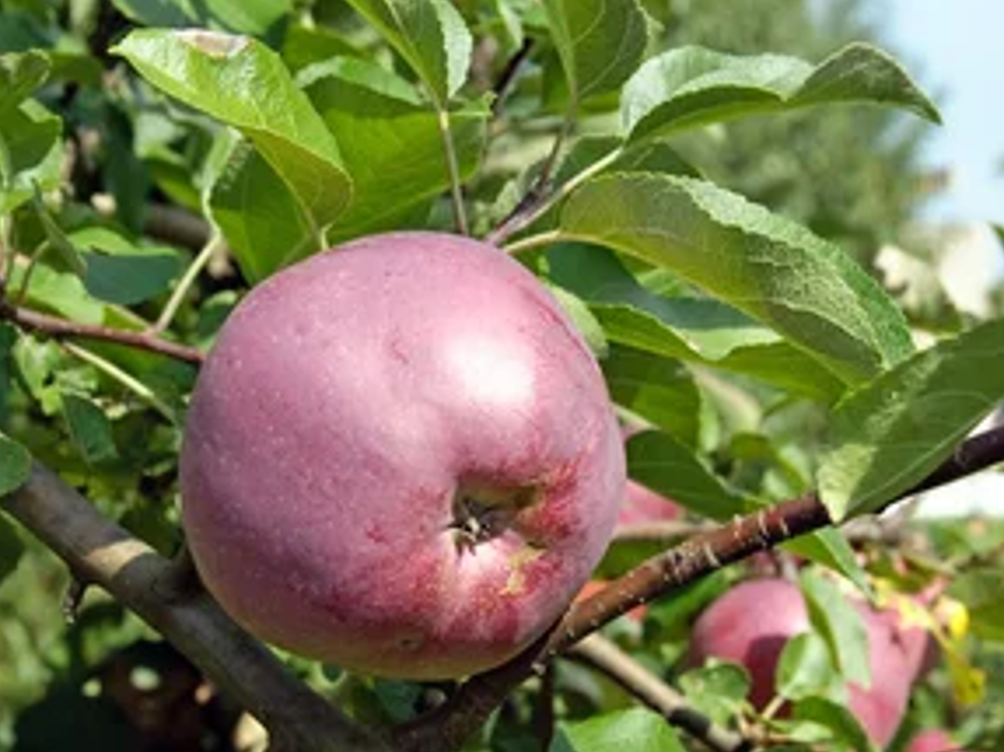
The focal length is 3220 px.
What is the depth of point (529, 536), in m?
0.569
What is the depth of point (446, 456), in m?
0.555
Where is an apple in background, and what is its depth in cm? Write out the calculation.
Position in the image: (400, 459)
Edges: (320, 655), (488, 246)
Size in pixels = √((488 − 320)² + (655 − 246)²) = 442 px
True size ≈ 7.7 cm
Distance = focal length × true size / size in pixels = 3220 × 7.7 / 442 = 56.1 cm
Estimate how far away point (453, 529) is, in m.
0.560
